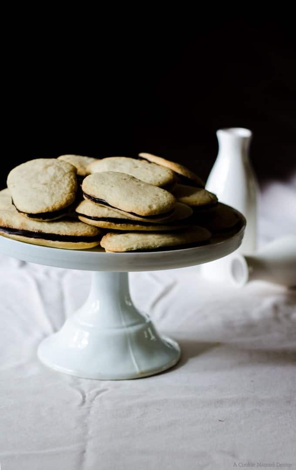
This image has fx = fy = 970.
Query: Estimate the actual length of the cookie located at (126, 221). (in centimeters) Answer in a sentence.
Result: I make the cookie located at (126, 221) about 7cm.
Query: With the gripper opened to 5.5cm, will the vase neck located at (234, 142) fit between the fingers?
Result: yes
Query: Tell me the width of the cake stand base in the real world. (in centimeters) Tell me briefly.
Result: About 10cm across.
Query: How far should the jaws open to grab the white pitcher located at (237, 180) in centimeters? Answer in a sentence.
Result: I'd estimate 5cm.
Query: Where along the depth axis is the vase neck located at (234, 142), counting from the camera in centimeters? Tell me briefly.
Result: Maybe 95cm.
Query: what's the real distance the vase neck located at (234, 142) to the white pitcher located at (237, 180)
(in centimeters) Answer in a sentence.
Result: The distance is about 4cm.
